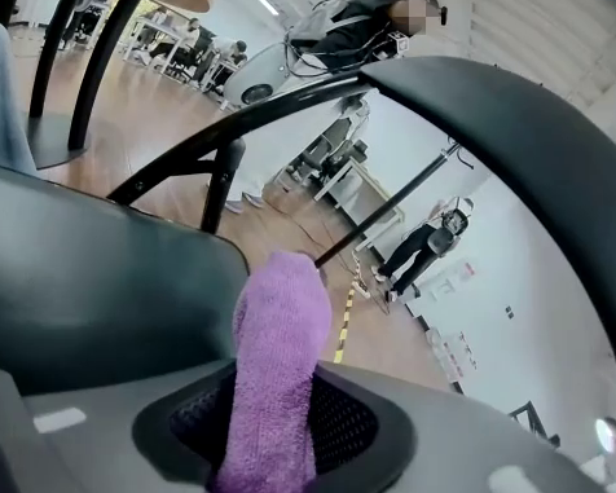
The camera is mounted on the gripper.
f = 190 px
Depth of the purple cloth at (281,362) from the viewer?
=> I'd estimate 7.3 cm.
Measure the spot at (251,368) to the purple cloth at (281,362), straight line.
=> It comes to 1.3 cm.
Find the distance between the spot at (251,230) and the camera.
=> It's roughly 103.9 cm from the lens.
